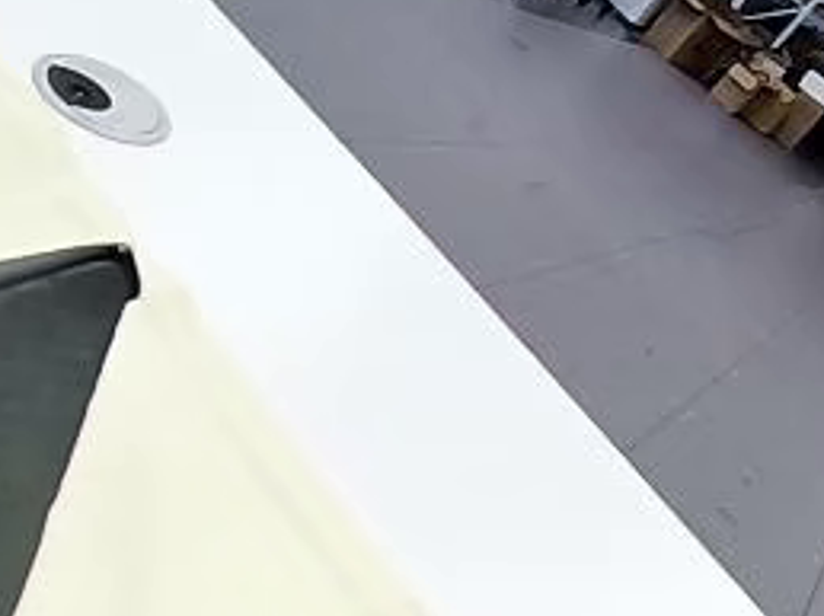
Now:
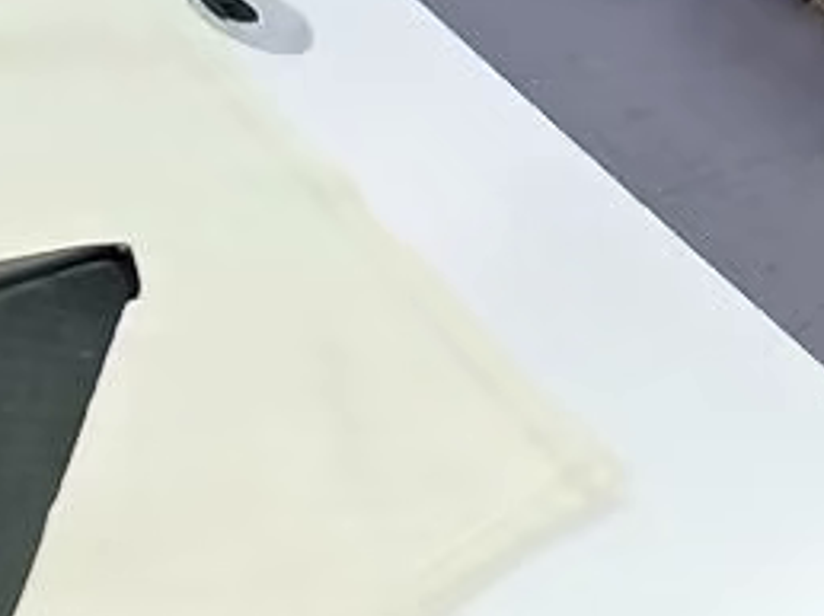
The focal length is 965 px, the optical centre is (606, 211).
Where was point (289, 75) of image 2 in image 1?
[136, 167]
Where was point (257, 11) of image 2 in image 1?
[110, 96]
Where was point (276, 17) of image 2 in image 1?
[131, 104]
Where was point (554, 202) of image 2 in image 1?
[403, 315]
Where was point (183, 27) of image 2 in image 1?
[23, 112]
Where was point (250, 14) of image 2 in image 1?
[102, 99]
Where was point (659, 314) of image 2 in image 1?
[497, 438]
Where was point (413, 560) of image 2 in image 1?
out of view
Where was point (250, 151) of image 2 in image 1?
hidden
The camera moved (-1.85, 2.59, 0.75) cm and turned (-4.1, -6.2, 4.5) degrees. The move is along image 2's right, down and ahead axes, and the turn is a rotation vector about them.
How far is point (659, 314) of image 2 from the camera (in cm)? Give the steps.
Same point in image 1: (497, 438)
Lens distortion: small
Without the rotation = (497, 438) rotated by (4.1, 6.2, -4.5) degrees = (618, 369)
Shift in y = 369 - 314 = 55 px
Pixels from centre = 369 - 211 = 158 px
Depth = (focal length * move down - pixels from centre * move ahead) / shift = (965 * 2.59 - 158 * 0.75) / 55 = (2499.35 - 118.5) / 55 = 2380.85 / 55 = 43.3 cm
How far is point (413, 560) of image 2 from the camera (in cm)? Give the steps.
Same point in image 1: out of view, so can't triangulate
Estimated depth ≈ 26.4 cm
